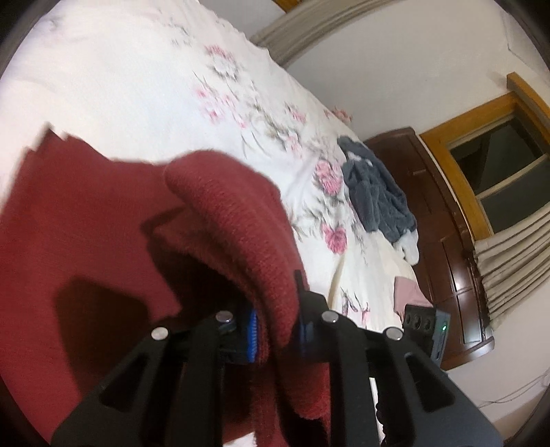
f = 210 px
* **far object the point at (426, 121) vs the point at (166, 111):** the point at (426, 121)
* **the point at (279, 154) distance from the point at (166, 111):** 30 cm
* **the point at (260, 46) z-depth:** 109 cm
